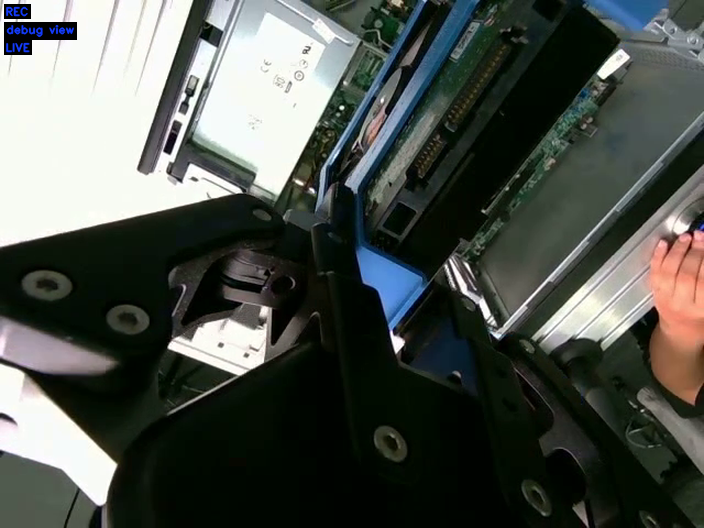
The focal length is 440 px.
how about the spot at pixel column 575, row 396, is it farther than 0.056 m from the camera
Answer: Yes
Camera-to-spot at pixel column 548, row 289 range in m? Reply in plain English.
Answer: I'd estimate 0.373 m.
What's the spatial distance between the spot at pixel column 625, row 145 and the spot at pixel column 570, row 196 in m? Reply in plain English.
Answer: About 0.061 m apart.
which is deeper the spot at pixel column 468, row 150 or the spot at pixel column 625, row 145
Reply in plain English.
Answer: It would be the spot at pixel column 625, row 145.
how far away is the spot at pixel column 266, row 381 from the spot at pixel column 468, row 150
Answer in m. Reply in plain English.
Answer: Straight line: 0.084 m.
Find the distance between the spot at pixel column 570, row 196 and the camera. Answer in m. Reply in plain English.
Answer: It's about 0.412 m away.
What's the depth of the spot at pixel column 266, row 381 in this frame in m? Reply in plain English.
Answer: The camera is 0.074 m from the spot at pixel column 266, row 381.
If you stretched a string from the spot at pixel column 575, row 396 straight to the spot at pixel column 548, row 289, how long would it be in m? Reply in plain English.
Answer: Somewhere around 0.287 m.
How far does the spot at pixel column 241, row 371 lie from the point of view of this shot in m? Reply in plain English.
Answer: It's roughly 0.655 m from the lens.
